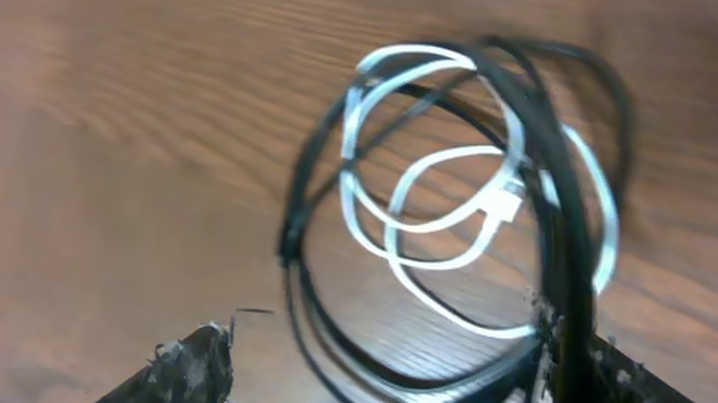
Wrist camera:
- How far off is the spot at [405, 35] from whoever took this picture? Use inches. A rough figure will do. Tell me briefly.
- The spot at [405, 35] appears at a camera distance of 11 in.
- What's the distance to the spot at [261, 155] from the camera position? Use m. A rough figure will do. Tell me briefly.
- In camera coordinates, the spot at [261, 155] has a depth of 0.33 m.
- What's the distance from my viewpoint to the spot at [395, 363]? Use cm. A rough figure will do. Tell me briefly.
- Along the camera's viewing axis, the spot at [395, 363] is 27 cm out.
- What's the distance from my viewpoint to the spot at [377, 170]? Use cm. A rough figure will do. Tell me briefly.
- The camera is separated from the spot at [377, 170] by 29 cm.
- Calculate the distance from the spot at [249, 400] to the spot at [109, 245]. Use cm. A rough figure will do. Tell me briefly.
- As the crow flies, the spot at [249, 400] to the spot at [109, 245] is 18 cm.
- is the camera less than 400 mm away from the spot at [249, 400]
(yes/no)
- Yes.
